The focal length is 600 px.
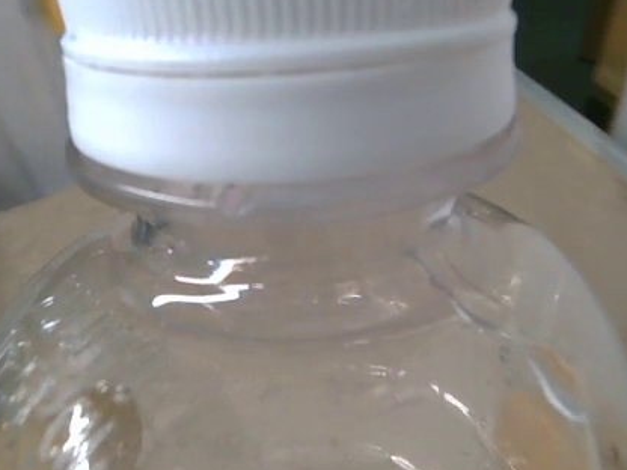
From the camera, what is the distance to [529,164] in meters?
0.692

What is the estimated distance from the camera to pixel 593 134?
0.720m

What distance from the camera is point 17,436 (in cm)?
7.5

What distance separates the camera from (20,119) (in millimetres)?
710

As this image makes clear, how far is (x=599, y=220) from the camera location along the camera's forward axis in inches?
24.64

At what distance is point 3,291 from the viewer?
2.035 ft

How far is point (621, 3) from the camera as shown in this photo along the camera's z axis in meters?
0.694
